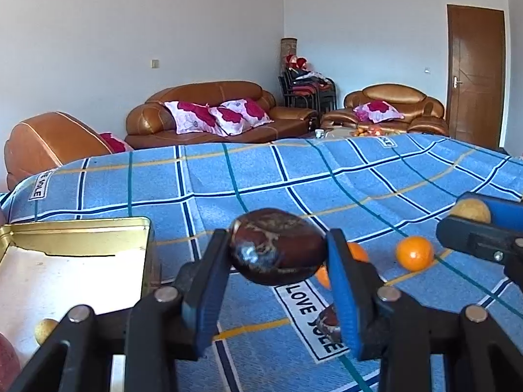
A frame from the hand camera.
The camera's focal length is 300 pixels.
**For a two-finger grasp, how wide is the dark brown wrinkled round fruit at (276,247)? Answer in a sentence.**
Side to side, the width of the dark brown wrinkled round fruit at (276,247) is about 0.036 m.

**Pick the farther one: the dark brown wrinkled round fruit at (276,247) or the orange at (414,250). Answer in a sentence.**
Looking at the dark brown wrinkled round fruit at (276,247) and the orange at (414,250), the one further back is the orange.

